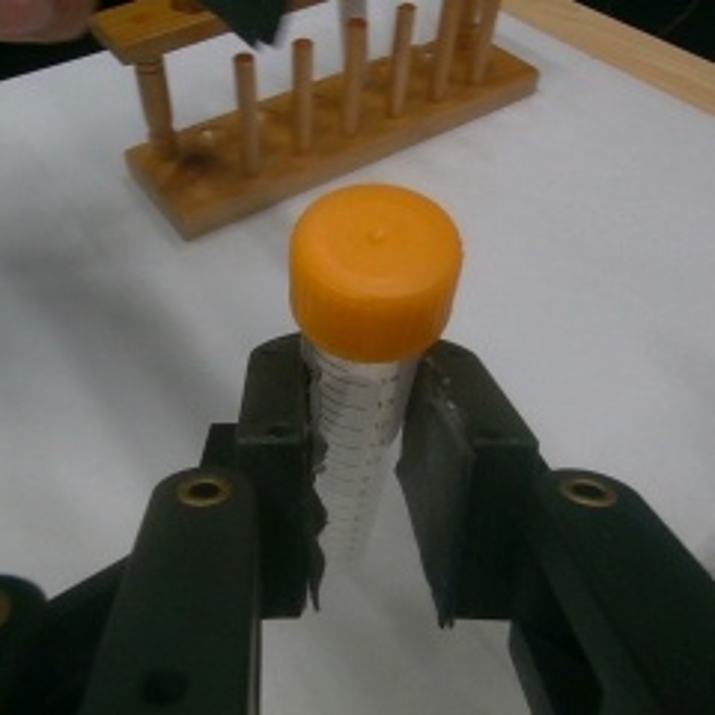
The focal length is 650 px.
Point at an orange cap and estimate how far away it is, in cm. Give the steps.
Location: (376, 242)
Edge pixels: (375, 186), (375, 361)
Size in the image = 361 − 186 = 175 px
Real size ≈ 1.8 cm
Distance = focal length × real size ÷ size in the image = 650 × 1.8 ÷ 175 = 6.7 cm
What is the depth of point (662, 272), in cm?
29.6
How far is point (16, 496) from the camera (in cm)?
23.2
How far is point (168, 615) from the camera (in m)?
0.053
